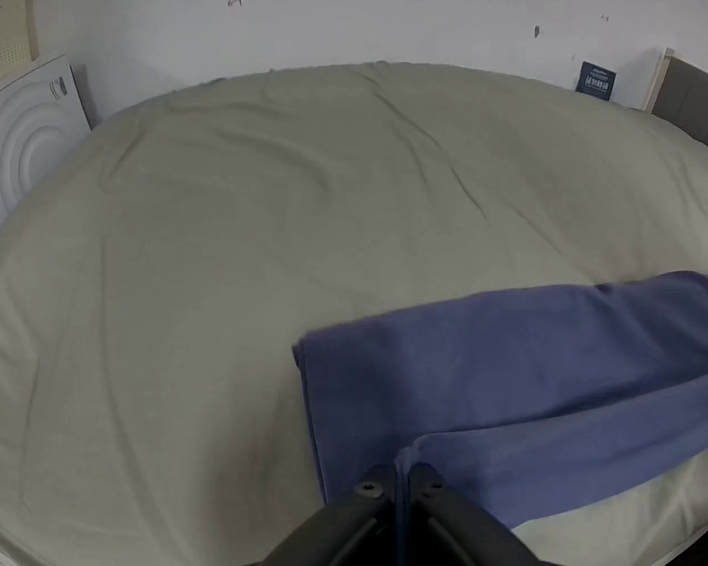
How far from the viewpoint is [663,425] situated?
0.114 metres

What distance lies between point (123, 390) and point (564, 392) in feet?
0.884

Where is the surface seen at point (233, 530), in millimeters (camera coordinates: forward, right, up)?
(115, -63, -114)

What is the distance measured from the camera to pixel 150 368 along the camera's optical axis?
0.176m

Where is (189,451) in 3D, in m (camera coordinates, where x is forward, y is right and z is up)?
(0.142, -0.092, -0.085)

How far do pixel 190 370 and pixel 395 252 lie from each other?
6.20 inches

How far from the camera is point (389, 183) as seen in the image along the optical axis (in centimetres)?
29.3

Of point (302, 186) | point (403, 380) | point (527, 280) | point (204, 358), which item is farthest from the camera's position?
point (302, 186)

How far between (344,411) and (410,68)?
35.54 inches

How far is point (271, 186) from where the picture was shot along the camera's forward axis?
0.300m

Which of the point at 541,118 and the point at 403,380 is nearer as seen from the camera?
the point at 403,380

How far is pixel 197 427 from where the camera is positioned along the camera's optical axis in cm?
15.1

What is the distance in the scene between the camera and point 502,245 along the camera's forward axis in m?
0.231

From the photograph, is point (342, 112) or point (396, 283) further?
point (342, 112)

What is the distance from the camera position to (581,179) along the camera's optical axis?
0.318m

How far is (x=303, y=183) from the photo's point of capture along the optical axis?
0.983 feet

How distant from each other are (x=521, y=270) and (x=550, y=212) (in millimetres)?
103

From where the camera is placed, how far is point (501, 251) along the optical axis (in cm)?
22.7

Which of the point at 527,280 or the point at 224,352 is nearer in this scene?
the point at 224,352

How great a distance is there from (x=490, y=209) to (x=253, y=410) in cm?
24.4

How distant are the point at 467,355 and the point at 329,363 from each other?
0.074 m

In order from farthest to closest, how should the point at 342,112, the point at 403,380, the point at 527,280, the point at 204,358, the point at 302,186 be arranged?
1. the point at 342,112
2. the point at 302,186
3. the point at 527,280
4. the point at 204,358
5. the point at 403,380

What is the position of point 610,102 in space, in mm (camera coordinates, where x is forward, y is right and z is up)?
(857, 954, 768)
